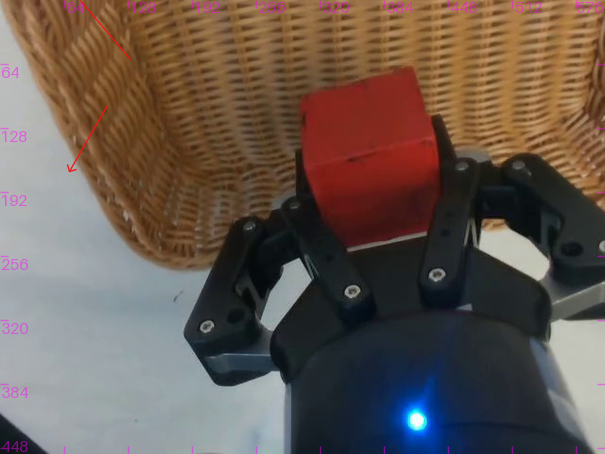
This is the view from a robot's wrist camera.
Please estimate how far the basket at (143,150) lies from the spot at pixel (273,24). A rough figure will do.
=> 10 centimetres.
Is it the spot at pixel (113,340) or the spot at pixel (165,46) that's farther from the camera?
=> The spot at pixel (113,340).
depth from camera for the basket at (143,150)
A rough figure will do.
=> 31 centimetres.
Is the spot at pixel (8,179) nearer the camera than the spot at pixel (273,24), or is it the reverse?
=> The spot at pixel (273,24).
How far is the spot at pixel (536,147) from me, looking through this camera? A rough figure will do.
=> 34 centimetres.
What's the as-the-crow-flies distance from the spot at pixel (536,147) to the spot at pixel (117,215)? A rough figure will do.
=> 24 centimetres.
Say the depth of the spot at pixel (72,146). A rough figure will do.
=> 27 centimetres.
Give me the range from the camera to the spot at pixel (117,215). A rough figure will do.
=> 31 centimetres.
